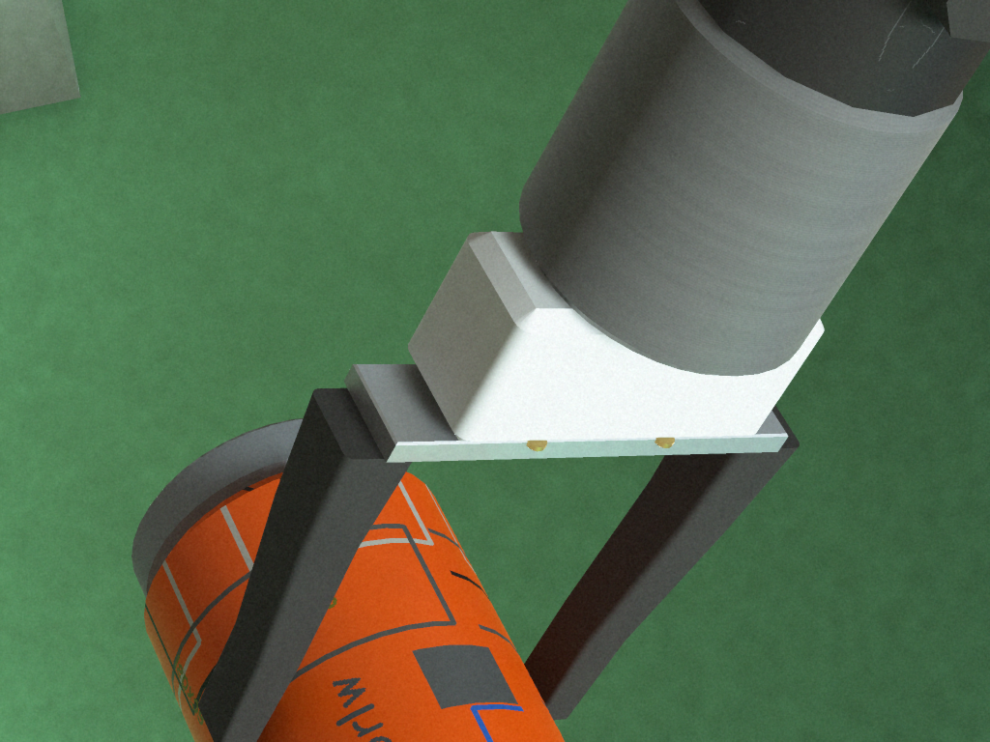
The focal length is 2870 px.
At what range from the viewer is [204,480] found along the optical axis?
2.261ft

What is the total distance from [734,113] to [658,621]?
4.243 ft

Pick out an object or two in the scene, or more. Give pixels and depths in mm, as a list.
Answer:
- jar (377,633): 653 mm

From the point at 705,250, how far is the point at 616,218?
0.061 ft

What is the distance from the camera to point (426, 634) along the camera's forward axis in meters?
0.66

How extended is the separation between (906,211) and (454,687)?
1.29 metres

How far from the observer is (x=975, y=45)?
53.0 cm

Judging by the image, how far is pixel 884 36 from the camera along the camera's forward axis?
0.52 m

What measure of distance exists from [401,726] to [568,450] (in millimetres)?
79

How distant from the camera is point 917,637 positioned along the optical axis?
70.96 inches

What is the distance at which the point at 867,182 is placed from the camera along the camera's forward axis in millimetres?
542

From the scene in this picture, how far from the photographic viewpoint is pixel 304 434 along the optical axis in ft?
1.94

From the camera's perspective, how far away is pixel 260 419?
185.0 cm

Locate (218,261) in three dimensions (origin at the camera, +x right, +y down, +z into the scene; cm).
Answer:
(-18.1, -7.2, 188.5)

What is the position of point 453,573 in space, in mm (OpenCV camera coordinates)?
(-10, 48, 679)

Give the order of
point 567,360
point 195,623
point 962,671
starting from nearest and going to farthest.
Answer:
point 567,360 → point 195,623 → point 962,671

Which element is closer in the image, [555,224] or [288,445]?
[555,224]

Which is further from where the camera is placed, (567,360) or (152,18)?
(152,18)
